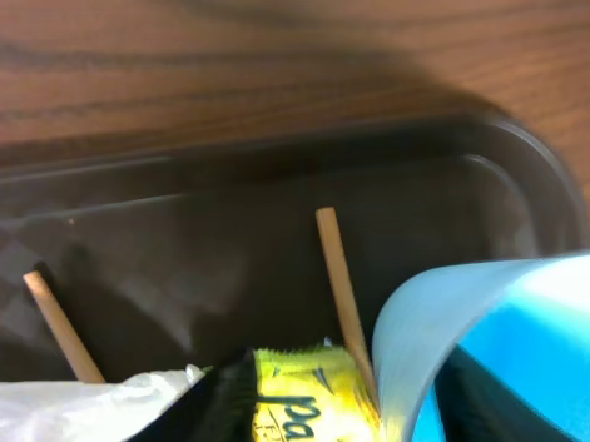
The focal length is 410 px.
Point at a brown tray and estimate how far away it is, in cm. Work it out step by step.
Pixel: (172, 233)
Edges: (246, 144), (270, 345)
Size in pixels = sqrt((270 - 246)^2 + (345 - 144)^2) = 202 px
Actual size ≈ 7.4 cm
Distance from the camera = focal length * actual size / size in pixels = 410 * 7.4 / 202 = 15.0 cm
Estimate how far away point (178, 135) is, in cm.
14.8
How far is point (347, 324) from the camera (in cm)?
14.8
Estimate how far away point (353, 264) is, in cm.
15.4
